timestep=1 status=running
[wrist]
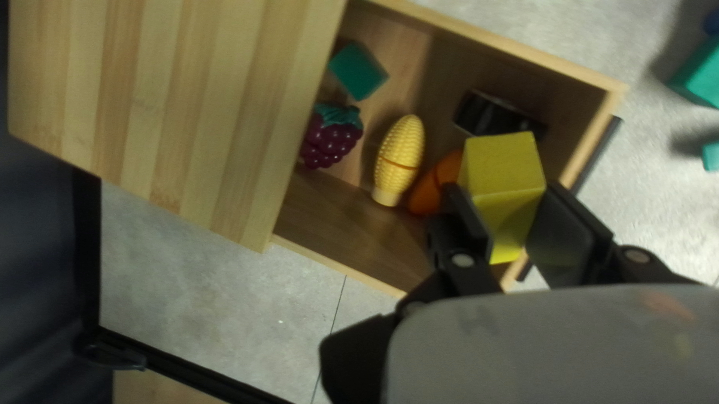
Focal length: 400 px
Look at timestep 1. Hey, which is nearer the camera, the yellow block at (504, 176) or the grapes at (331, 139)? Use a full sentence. Of the yellow block at (504, 176) and the grapes at (331, 139), the one in front from the camera's view is the yellow block.
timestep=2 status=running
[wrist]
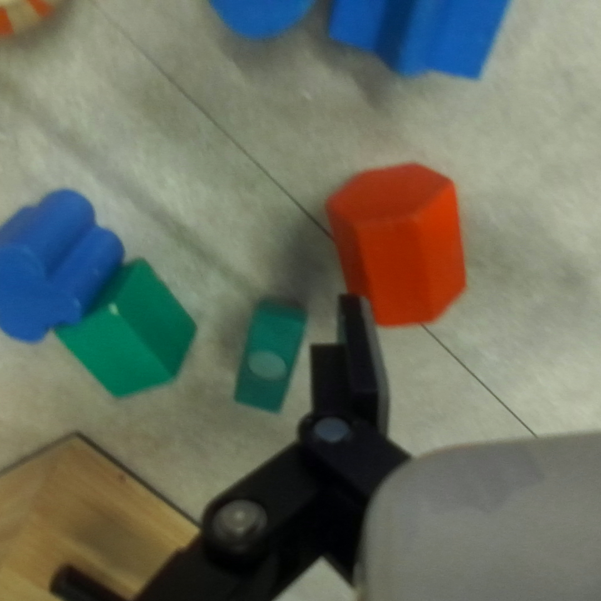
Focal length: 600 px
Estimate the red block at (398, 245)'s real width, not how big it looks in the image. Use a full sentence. The width of the red block at (398, 245) is 1.6 inches.
